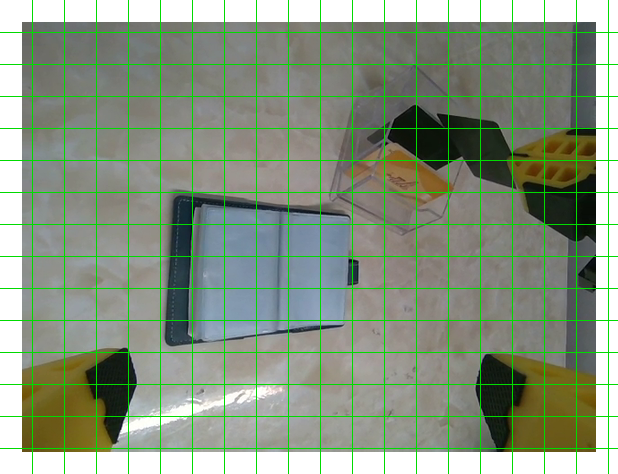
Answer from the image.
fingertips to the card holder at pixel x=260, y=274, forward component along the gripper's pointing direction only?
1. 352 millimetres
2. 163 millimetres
2

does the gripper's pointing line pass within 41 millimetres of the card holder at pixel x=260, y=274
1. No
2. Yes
1

